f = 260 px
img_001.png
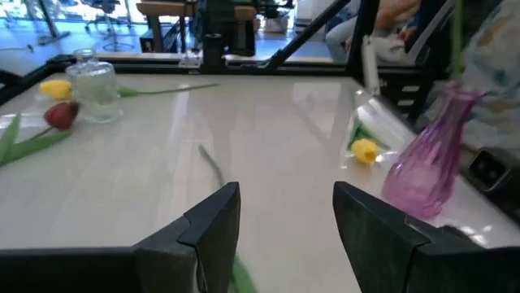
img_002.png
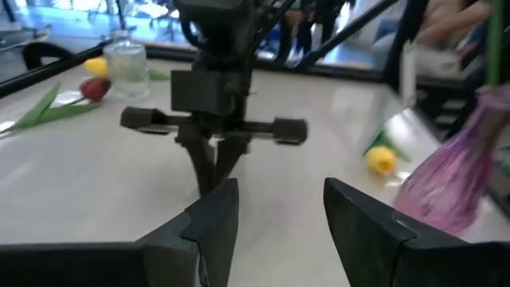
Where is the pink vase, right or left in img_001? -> Right.
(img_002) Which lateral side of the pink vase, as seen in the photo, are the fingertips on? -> Left.
